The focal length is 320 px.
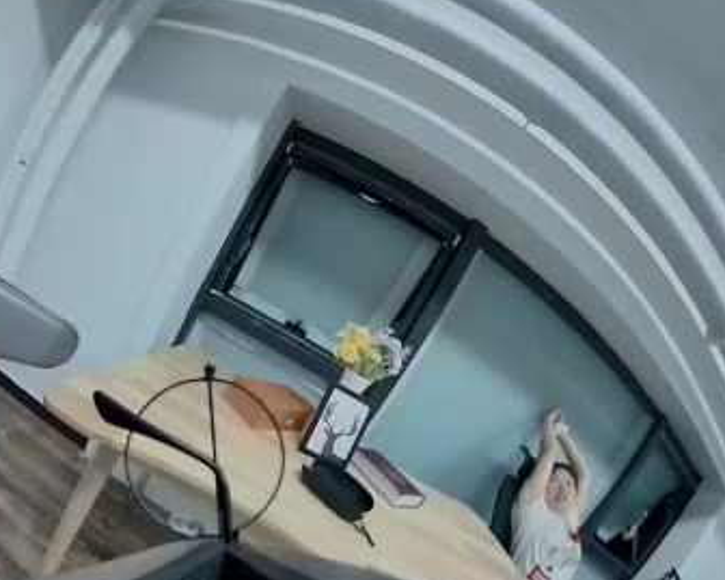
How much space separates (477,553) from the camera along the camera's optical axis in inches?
31.70

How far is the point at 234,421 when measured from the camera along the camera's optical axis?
0.673 m

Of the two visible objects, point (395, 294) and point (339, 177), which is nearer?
point (339, 177)

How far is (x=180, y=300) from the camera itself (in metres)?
1.159

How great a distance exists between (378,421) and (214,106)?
1.531 metres

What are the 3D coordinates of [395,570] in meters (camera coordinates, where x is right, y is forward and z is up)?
(0.105, 0.487, -0.500)

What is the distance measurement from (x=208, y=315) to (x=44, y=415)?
94.4cm

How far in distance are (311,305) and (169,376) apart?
3.152 feet

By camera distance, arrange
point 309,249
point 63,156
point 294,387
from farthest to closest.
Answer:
point 309,249, point 294,387, point 63,156

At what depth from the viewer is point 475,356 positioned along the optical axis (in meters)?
1.653

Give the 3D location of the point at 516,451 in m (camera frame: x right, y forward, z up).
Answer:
(0.884, 1.674, -0.798)

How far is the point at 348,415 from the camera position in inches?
32.36

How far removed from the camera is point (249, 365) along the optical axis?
1438 mm

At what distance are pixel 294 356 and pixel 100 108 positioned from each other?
4.571ft

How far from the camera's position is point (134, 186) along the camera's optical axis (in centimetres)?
106.9

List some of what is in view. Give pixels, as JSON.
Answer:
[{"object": "thin black wire-framed round glasses", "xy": [210, 464]}]

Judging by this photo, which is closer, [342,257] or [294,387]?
[294,387]

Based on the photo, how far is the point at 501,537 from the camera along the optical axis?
1164 millimetres
